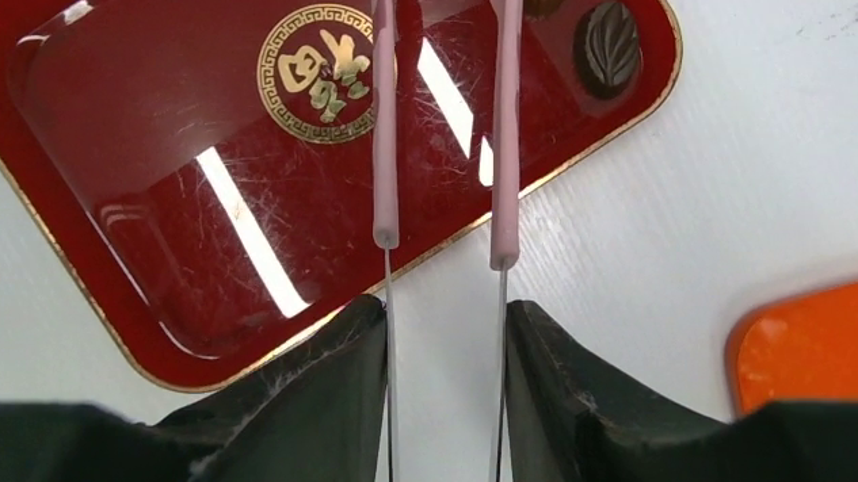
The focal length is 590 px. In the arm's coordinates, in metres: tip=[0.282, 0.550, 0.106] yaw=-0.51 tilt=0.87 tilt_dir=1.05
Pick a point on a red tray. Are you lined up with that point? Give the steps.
Red tray: at (130, 119)
Where the gripper would land if lowered straight down: (444, 282)
Gap right in the picture ≈ -0.125 m
Gap up in the picture ≈ 0.064 m
Picture right, in the arm's axes = (cos(yaw), sin(yaw)) = (cos(-0.51), sin(-0.51)) = (0.873, -0.488)
Picture up, in the arm's axes = (-sin(yaw), cos(yaw)) = (0.488, 0.873)
Move = gap right × picture right + gap up × picture up = -0.125 × (0.873, -0.488) + 0.064 × (0.488, 0.873) = (-0.078, 0.117) m
Target = tip + move = (0.282, 0.550) + (-0.078, 0.117) = (0.204, 0.667) m
Distance to move = √((-0.078)² + 0.117²) = 0.141 m
Lined up (within 0.02 m)? 0.141 ≥ 0.02, so no
